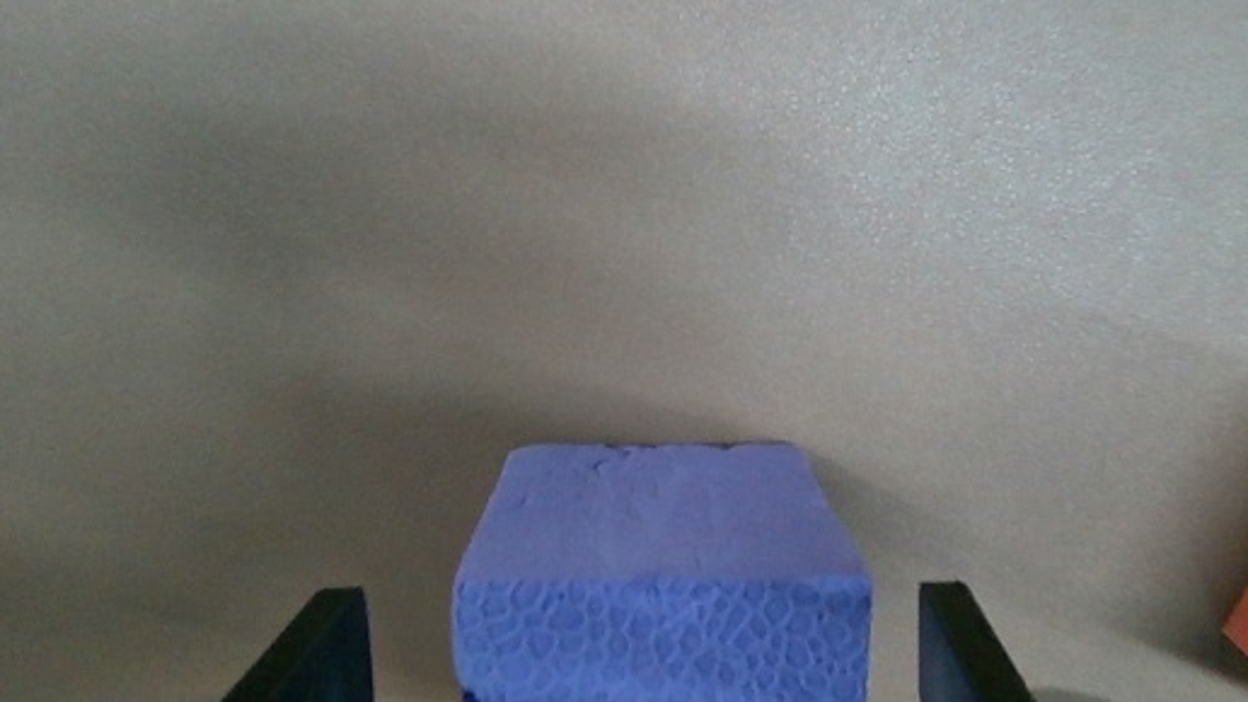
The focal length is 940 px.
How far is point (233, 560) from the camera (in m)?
0.188
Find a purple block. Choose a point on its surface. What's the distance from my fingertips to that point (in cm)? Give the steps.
Where the fingertips would meet: at (645, 601), depth ≈ 16.4 cm
Purple block: at (666, 601), depth ≈ 13.3 cm
Ahead = object depth - fingertip depth = 13.3 - 16.4 = -3.1 cm
Right of the fingertips ≈ 0.5 cm
Down from the fingertips ≈ -1.1 cm
Straight-line distance = sqrt(ahead^2 + right^2 + down^2) = sqrt((-3.1)^2 + 0.5^2 + (-1.1)^2) = 3.3 cm
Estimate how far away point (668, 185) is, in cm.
18.1
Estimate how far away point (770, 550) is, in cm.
14.1
